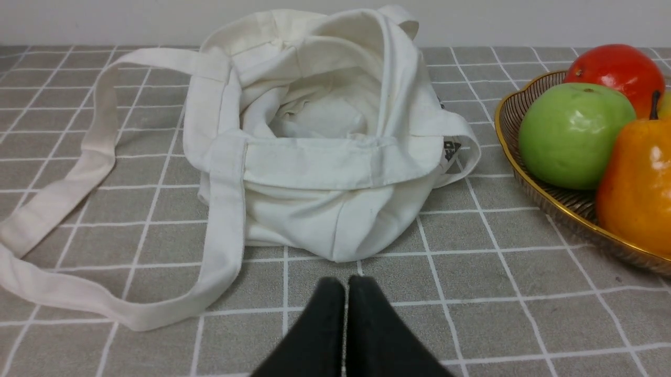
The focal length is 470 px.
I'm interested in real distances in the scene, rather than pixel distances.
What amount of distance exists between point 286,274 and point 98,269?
4.53 inches

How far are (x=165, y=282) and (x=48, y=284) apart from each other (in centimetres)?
6.2

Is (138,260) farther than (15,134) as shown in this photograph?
No

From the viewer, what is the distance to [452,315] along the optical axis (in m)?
0.274

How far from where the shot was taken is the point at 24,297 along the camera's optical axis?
266 mm

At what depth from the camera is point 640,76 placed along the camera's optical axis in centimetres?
35.3

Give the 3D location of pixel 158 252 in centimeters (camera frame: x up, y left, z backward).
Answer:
(-3.7, 11.5, -30.4)

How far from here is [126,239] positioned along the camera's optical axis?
12.26 inches

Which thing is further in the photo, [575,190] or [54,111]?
[54,111]

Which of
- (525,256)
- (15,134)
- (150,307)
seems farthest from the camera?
(15,134)

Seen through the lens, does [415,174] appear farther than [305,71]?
No

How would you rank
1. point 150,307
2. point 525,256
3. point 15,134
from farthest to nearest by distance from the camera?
1. point 15,134
2. point 525,256
3. point 150,307

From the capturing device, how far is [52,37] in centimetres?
51.0

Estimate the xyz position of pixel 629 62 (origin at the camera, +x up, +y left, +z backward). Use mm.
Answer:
(99, -219, -358)

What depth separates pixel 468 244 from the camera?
1.040ft

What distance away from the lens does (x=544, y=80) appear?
413 millimetres

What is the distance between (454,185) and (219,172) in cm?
17.9

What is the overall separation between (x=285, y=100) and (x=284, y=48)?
44 millimetres

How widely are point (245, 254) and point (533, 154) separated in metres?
0.212

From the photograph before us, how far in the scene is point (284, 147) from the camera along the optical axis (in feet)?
0.916

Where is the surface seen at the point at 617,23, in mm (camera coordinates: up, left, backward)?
(185, -303, -515)

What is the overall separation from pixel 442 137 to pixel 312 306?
0.796ft

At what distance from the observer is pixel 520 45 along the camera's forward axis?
1.744 ft
